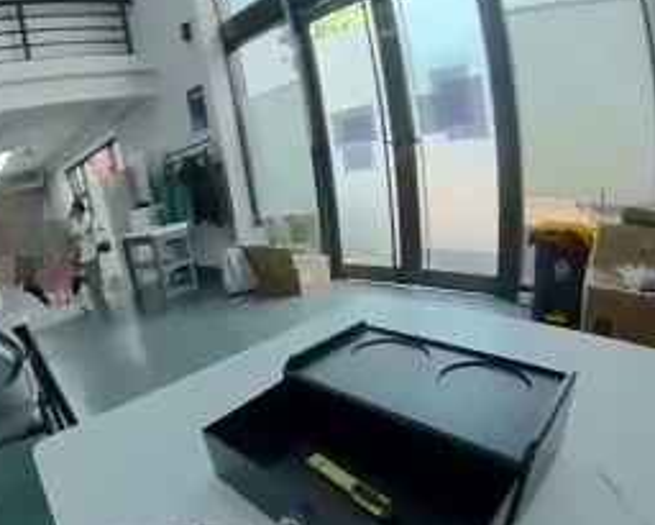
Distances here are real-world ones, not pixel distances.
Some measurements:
The segment joining point x=272, y=152 and point x=190, y=101 has a length of 3.6 feet.
From where the picture was taken, point x=377, y=88 is about 10.5 feet away.
Seen from the camera, point x=190, y=101 lies at a depth of 13.1 feet.
Point x=44, y=65 sits 10.6 feet from the camera.
